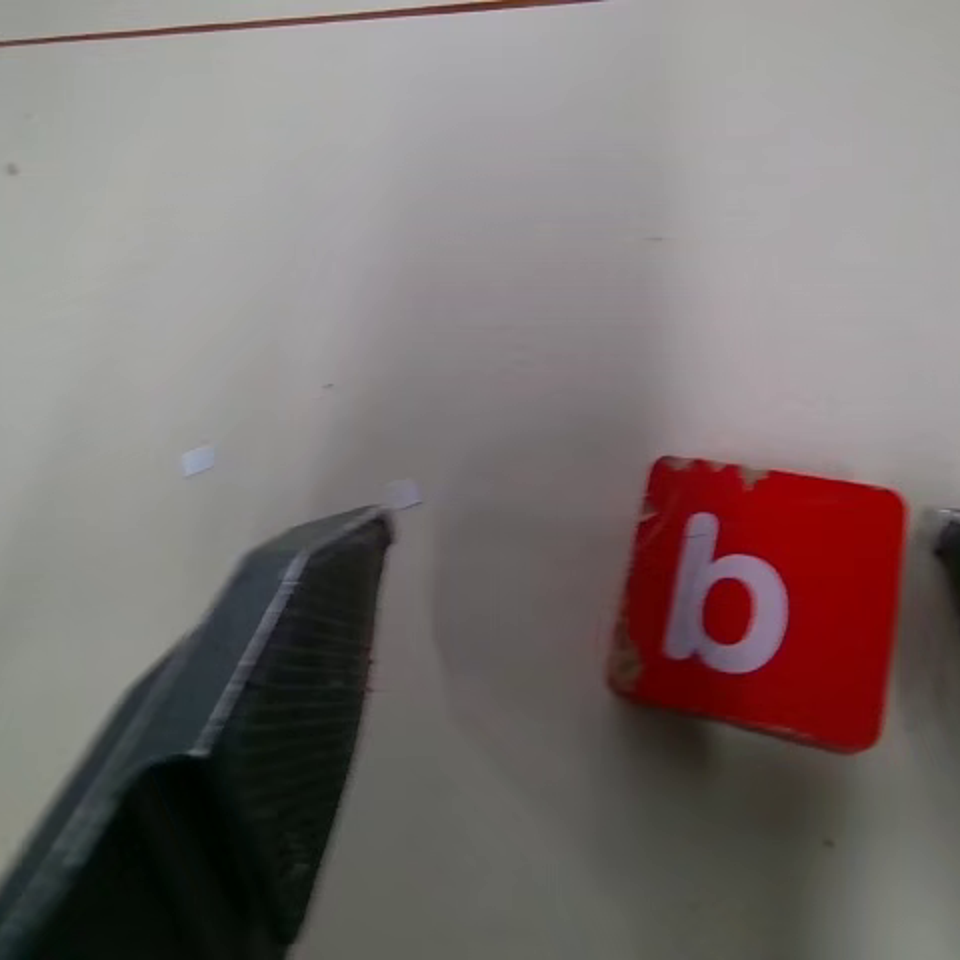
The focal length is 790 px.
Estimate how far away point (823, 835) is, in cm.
8.8
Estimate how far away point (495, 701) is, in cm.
9.8
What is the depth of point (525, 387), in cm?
11.4
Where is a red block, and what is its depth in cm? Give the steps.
Location: (763, 581)
Opposite edges: (629, 577), (894, 625)
Apparent span = sqrt((894 - 629)**2 + (625 - 577)**2) = 269 px
True span ~ 3.0 cm
Depth = focal length * true span / apparent span = 790 * 3.0 / 269 = 8.8 cm
